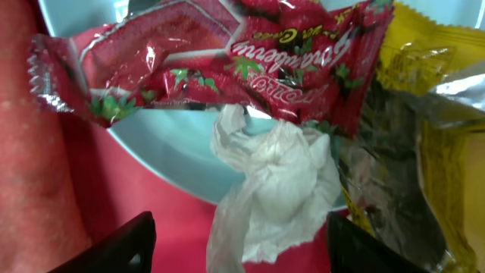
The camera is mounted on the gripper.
[request] How far off is the red wrapper at (271, 56) from whoever took this picture (centimeters)?
[reply] Roughly 8.5 centimeters.
[request] How far must the end effector travel sideways and vertically to aim directly at the plate at (164, 136) (centimeters)?
[reply] 3.4 centimeters left and 2.5 centimeters up in the gripper's frame.
[request] How far should the end effector advance along its axis to be level with the plate at (164, 136) (centimeters)?
[reply] About 2.6 centimeters along the axis.
